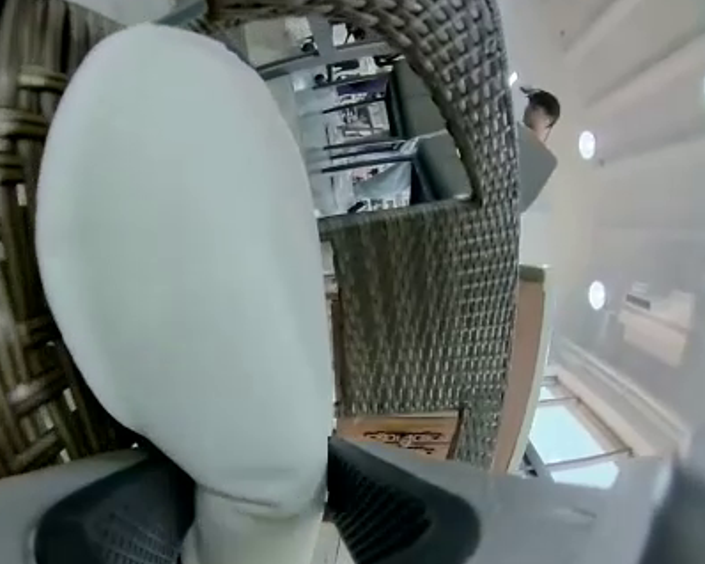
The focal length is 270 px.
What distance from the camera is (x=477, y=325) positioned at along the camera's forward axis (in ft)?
1.223

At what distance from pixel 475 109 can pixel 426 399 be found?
335 mm

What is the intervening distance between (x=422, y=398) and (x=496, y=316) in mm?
156

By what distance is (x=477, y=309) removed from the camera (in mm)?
371

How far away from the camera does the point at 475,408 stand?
363 mm

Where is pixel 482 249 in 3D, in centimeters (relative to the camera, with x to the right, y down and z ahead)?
(16.5, -4.2, 34.6)

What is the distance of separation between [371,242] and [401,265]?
4.7 cm

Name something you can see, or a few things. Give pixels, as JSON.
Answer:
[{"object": "cushion", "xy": [183, 270]}]

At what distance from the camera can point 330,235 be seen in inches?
11.49

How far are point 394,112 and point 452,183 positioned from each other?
0.664 meters

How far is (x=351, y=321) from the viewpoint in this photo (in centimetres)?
33.2

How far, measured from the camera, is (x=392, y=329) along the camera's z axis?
34.3cm

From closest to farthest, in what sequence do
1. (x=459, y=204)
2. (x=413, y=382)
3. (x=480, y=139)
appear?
(x=480, y=139) < (x=459, y=204) < (x=413, y=382)

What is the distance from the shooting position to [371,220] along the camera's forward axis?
29.6 cm

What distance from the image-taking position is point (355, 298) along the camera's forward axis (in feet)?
1.068

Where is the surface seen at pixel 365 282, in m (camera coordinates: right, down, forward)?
(0.016, 0.001, 0.323)

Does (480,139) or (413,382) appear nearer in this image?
(480,139)
